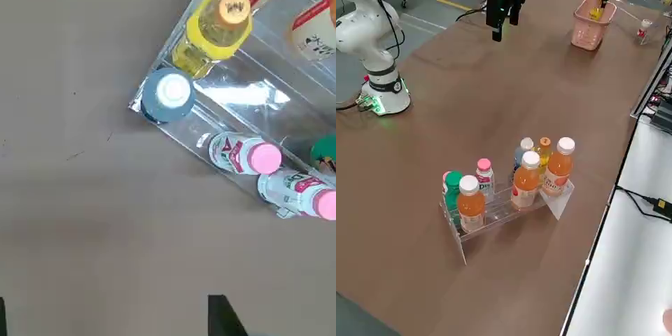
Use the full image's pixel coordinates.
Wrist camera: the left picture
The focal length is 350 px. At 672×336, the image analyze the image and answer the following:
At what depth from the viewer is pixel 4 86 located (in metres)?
0.604

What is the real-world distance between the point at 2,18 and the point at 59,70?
0.445 feet

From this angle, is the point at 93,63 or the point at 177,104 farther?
the point at 93,63

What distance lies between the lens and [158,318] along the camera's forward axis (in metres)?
0.680

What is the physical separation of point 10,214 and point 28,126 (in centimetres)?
17.1

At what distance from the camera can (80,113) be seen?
624mm

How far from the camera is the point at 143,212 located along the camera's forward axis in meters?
0.656

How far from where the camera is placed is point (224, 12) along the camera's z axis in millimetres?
323

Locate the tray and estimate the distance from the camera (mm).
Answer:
(264, 93), 581 mm

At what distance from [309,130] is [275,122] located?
5.7 centimetres

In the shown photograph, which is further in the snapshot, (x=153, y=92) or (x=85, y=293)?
(x=85, y=293)

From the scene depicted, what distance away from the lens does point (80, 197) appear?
639 mm

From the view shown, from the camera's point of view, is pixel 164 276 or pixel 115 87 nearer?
pixel 115 87

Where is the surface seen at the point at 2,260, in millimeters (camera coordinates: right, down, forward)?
(-319, 177, 636)

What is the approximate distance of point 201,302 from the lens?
26.98 inches

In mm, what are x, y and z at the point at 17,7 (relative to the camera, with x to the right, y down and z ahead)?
(-265, -284, 593)

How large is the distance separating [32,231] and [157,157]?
275mm

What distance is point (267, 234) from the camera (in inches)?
26.96
